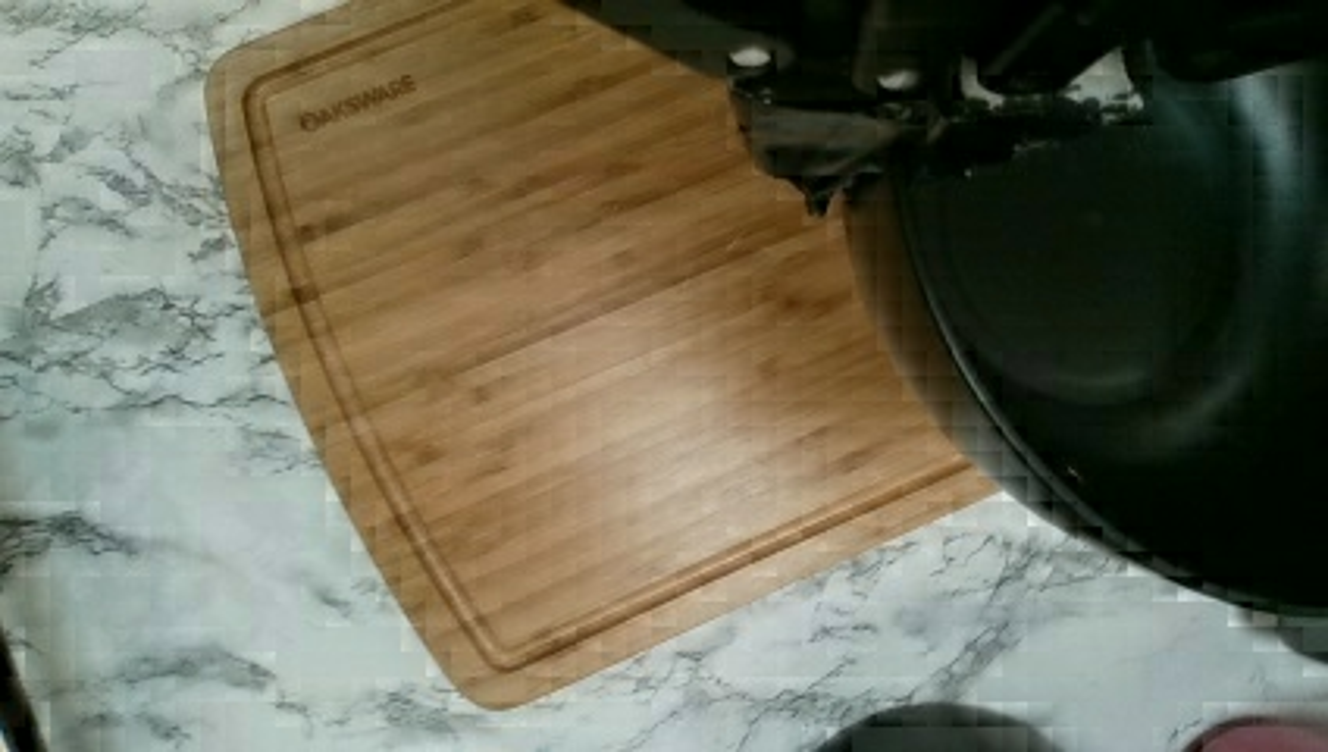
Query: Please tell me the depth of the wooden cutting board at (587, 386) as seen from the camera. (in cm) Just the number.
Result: 40.3
